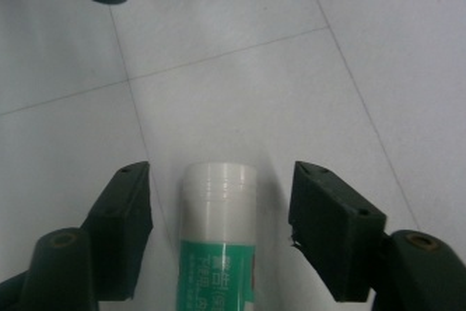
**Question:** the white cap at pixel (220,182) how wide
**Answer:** It measures about 23 mm.

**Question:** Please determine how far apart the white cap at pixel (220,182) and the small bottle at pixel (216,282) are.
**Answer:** Roughly 29 mm.

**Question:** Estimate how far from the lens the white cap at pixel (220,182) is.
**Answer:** The white cap at pixel (220,182) sits about 93 mm away.

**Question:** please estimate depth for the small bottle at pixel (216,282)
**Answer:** Somewhere near 87 mm.

